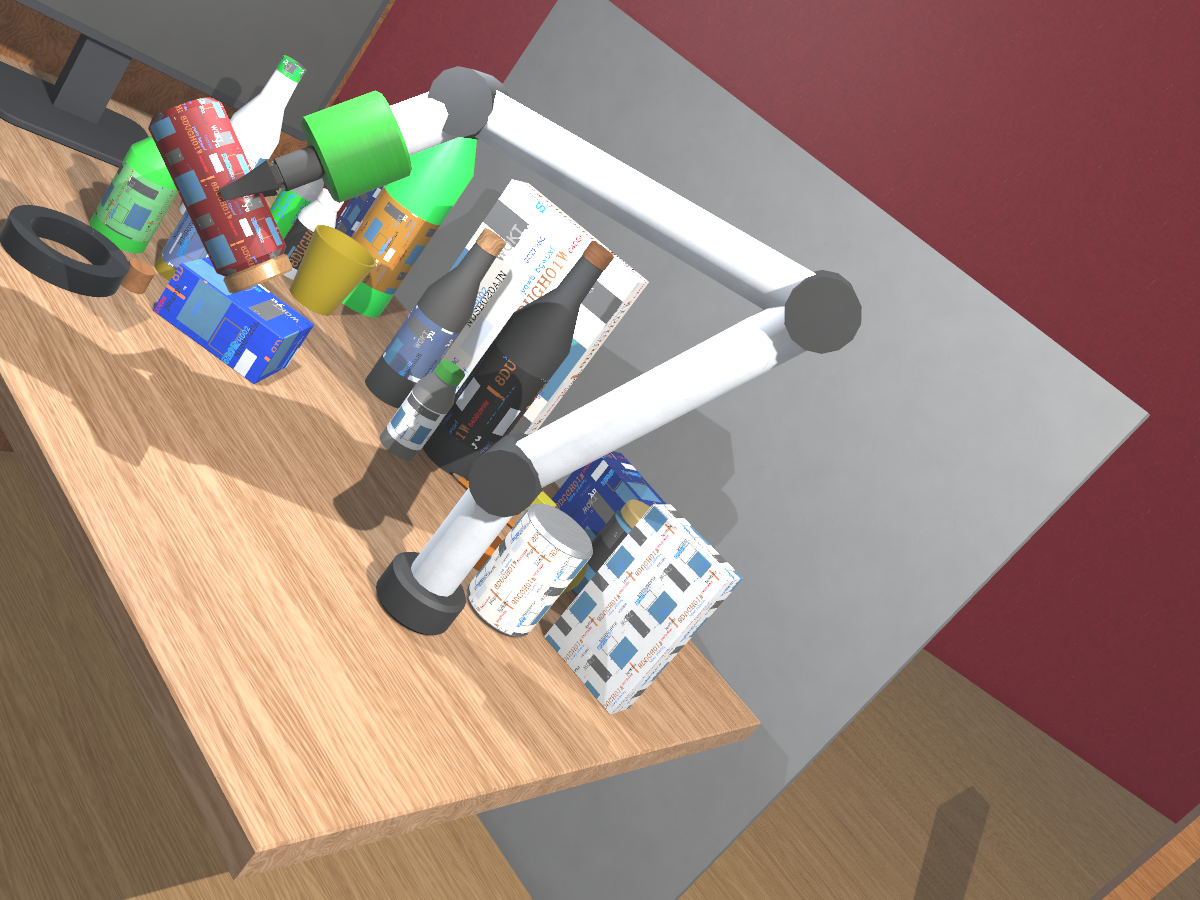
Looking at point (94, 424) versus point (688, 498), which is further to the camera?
point (688, 498)

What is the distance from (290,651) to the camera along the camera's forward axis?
79.4cm

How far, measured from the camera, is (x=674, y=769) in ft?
5.295

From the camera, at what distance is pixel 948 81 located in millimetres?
3546

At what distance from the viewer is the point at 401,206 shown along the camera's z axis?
138.5cm

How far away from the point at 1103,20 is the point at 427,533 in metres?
3.337

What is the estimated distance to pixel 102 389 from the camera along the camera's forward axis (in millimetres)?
914

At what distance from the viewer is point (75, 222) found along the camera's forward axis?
1.075m

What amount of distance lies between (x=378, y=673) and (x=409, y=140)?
438 millimetres

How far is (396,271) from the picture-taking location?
1.428 metres

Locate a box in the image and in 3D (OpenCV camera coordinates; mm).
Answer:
[233, 320], at (-365, -129, 1074)

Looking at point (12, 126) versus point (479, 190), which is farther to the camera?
point (479, 190)

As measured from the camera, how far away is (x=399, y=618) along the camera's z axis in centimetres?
90.6

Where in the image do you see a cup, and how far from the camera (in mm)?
(330,270), 1314 mm

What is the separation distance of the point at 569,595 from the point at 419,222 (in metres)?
0.549

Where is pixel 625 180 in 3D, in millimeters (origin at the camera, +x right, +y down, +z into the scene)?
(20, -214, 857)

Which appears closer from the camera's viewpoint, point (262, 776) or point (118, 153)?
point (262, 776)

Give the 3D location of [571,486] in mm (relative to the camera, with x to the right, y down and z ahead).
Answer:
(-35, 44, 1304)

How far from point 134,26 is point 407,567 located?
0.823 meters
